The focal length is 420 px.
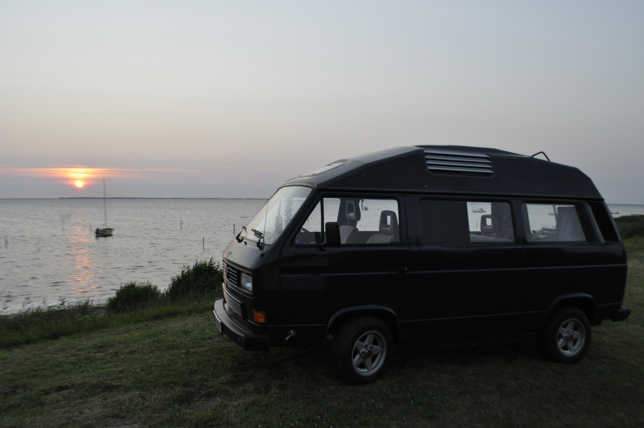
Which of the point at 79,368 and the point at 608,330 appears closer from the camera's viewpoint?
the point at 79,368

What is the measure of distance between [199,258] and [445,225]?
2539cm

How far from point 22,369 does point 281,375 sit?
3.17 metres

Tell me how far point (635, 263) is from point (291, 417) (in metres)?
14.4

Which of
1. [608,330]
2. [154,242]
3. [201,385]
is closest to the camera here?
[201,385]

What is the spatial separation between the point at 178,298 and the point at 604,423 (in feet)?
35.1

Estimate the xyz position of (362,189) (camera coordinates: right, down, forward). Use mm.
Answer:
(470, -284, 4840)

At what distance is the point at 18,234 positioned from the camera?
49031mm

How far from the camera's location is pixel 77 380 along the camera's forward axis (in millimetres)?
4852

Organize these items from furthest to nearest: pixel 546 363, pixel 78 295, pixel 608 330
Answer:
pixel 78 295, pixel 608 330, pixel 546 363

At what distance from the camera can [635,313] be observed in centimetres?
818

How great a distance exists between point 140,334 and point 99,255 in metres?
28.3

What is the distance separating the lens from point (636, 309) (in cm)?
844

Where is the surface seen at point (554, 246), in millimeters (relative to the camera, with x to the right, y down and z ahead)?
(3096, 430, 5625)

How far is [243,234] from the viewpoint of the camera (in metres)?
5.56

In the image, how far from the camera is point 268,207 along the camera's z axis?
219 inches

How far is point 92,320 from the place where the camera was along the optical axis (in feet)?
27.5

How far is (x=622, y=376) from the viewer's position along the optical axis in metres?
5.32

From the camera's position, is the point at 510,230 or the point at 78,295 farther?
the point at 78,295

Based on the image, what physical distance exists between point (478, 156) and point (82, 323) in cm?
738

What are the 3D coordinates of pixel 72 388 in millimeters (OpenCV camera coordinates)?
(-2748, 1915, 4645)

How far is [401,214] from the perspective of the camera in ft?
16.3

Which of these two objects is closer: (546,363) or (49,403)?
(49,403)
